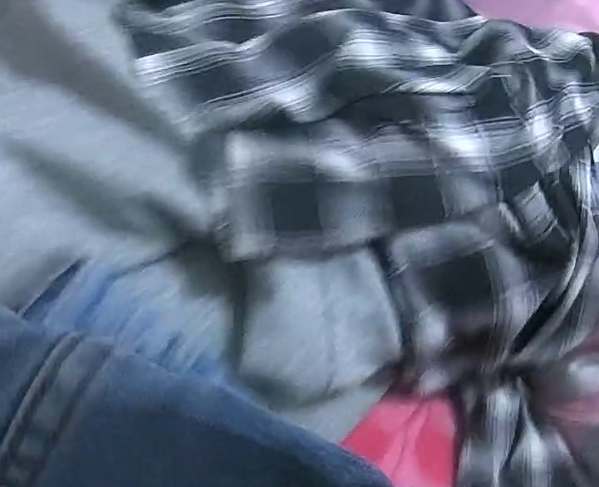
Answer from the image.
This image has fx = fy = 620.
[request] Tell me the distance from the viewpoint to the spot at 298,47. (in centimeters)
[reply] Around 36.2 cm.
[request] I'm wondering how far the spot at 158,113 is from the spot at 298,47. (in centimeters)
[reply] About 10.4 cm, straight-line.
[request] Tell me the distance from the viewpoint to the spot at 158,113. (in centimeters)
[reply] 30.2 cm from the camera.
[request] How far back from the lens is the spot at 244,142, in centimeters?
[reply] The camera is 31.4 cm from the spot at 244,142.
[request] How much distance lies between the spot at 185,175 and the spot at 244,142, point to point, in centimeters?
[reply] I get 3.5 cm.
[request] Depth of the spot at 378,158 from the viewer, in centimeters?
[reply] The spot at 378,158 sits about 31.6 cm away.
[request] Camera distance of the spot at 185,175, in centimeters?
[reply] I'd say 30.1 cm.
